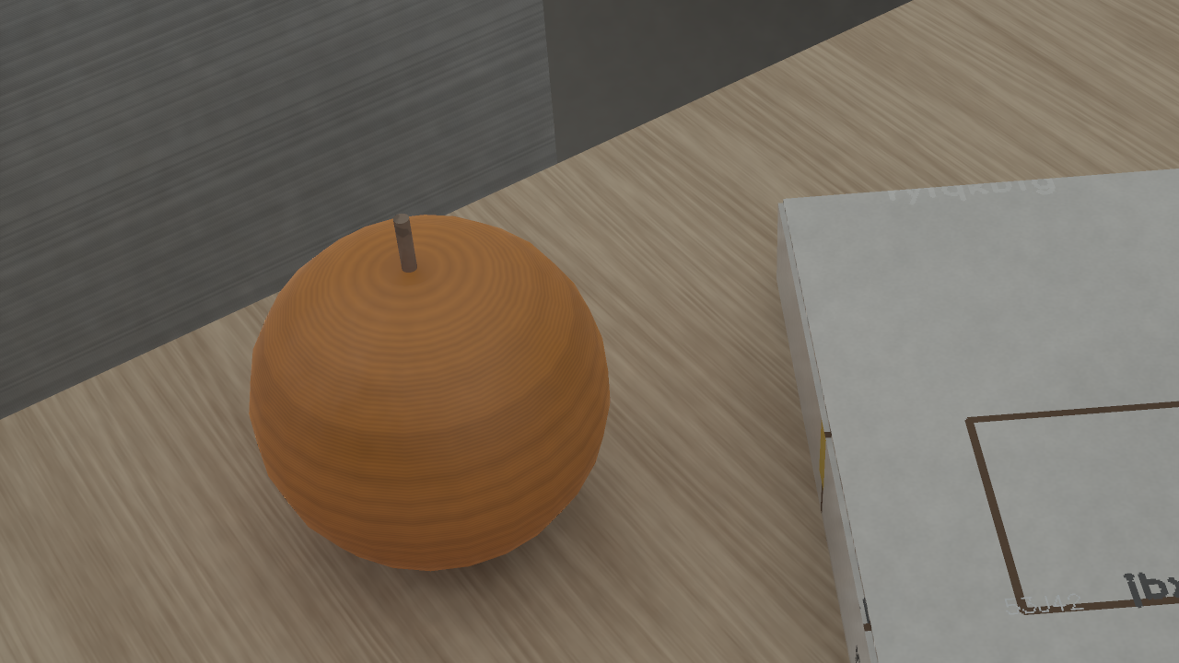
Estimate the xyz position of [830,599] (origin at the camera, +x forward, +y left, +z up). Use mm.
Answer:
(295, -41, -45)

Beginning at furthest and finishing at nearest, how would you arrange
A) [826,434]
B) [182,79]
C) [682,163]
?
[182,79], [682,163], [826,434]

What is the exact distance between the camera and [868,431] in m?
0.294

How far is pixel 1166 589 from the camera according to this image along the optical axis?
0.876ft

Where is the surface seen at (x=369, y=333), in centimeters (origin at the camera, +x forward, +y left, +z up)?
(27.1, 3.4, 0.0)

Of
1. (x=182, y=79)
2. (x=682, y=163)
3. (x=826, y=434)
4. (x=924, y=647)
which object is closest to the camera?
(x=924, y=647)

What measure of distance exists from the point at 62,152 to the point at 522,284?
1.378ft

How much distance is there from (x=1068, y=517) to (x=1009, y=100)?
0.469 ft

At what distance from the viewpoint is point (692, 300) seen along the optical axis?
35.2cm

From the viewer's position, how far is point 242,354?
0.348 metres

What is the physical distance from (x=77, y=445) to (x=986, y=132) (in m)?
0.204

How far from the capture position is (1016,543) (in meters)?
0.275

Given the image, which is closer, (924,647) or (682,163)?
(924,647)

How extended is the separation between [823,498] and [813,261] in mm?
48

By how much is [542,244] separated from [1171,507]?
14.4 centimetres

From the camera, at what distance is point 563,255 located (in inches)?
14.34

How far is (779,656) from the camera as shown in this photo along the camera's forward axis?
0.288 metres

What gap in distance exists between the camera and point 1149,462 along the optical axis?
28.6 cm

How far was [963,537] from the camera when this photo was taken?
0.277 metres

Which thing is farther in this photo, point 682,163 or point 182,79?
point 182,79

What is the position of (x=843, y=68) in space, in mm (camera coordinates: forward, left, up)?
(407, -59, 61)

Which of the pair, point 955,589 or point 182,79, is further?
point 182,79

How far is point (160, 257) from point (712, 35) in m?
1.256
